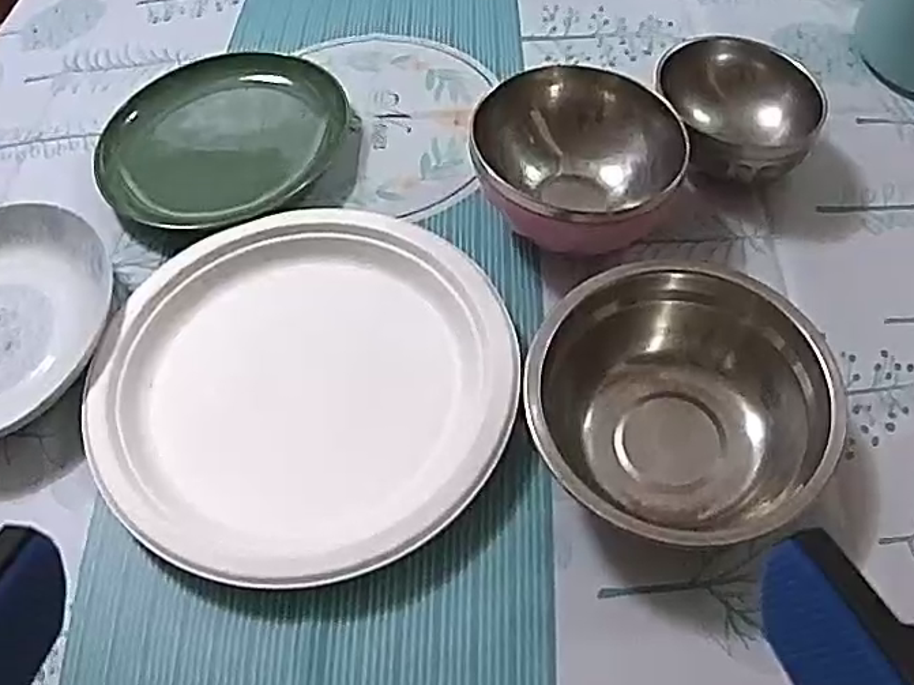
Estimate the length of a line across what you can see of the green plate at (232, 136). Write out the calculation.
True span ≈ 17.3 cm
Opposite edges: (98, 182), (346, 99)
Apparent span = √((346 - 98)² + (182 - 99)²) = 262 px
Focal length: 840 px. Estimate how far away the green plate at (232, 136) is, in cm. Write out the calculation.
Depth = focal length · true span / apparent span = 840 · 17.3 / 262 = 55.5 cm
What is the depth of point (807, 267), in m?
0.453
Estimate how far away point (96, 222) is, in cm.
51.8
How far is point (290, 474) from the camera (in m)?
0.392
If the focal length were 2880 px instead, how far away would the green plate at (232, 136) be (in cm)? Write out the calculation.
Depth = focal length · true span / apparent span = 2880 · 17.3 / 262 = 190.2 cm
